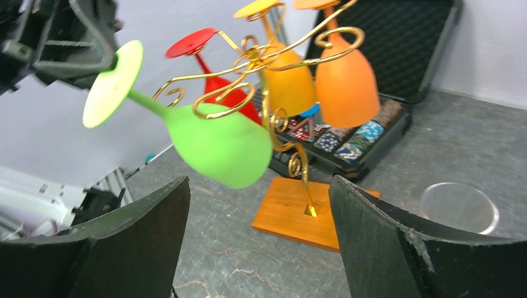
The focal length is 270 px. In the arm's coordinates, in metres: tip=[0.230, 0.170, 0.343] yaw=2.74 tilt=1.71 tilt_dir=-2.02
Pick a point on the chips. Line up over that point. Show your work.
Chips: at (348, 146)
Where the gripper would land: below the picture
Error right in the picture ≈ 0.082 m
Error up in the picture ≈ 0.278 m
Picture right, in the arm's axes = (cos(yaw), sin(yaw)) = (cos(2.74), sin(2.74)) = (-0.920, 0.391)
Picture up, in the arm's axes = (-sin(yaw), cos(yaw)) = (-0.391, -0.920)
Move = error right × picture right + error up × picture up = 0.082 × (-0.920, 0.391) + 0.278 × (-0.391, -0.920) = (-0.184, -0.224) m
Goal = tip + move = (0.230, 0.170) + (-0.184, -0.224) = (0.046, -0.054) m
Length of the move = √((-0.184)² + (-0.224)²) = 0.290 m
Lined up already (within 0.02 m)? 0.290 ≥ 0.02, so no
